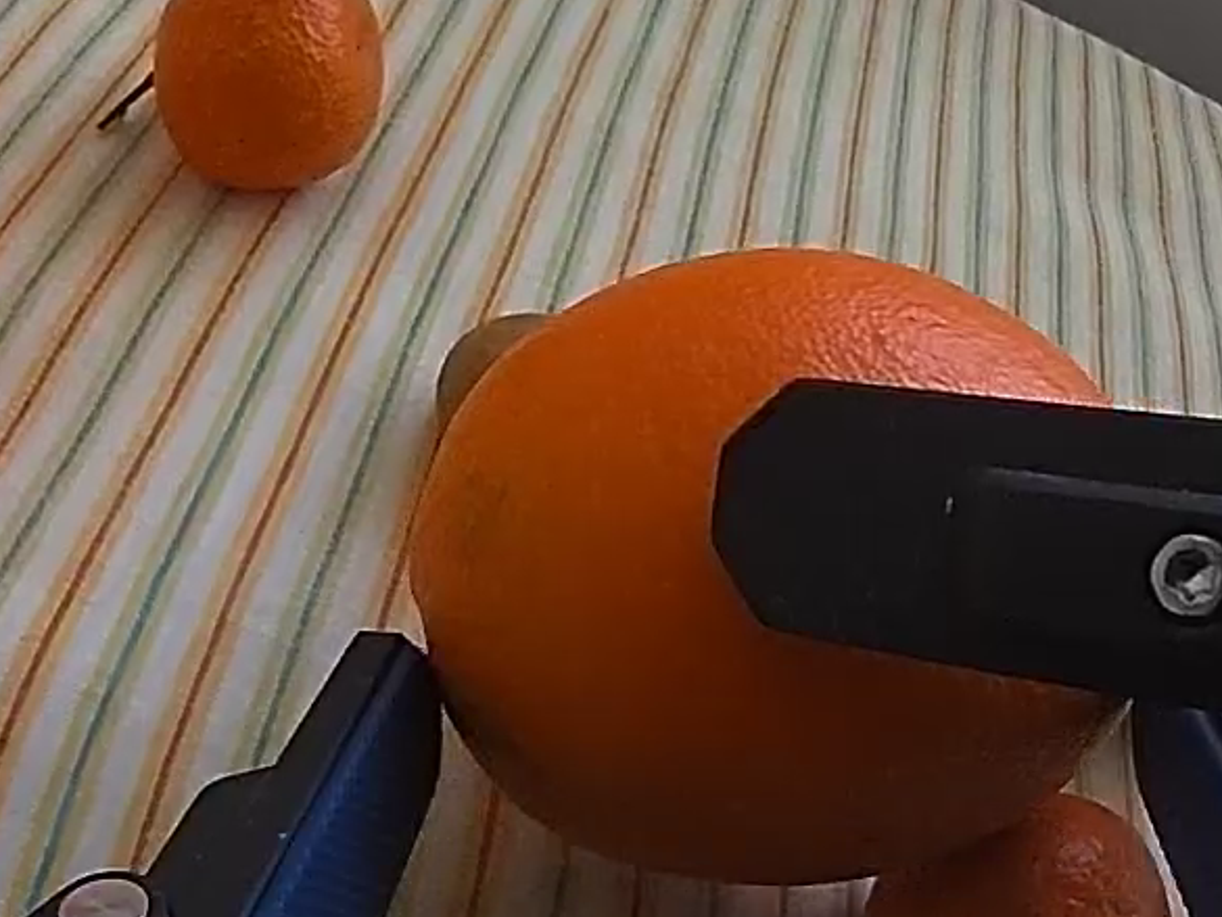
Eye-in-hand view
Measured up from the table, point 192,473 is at 0.000 meters.
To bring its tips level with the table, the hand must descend 0.031 meters.
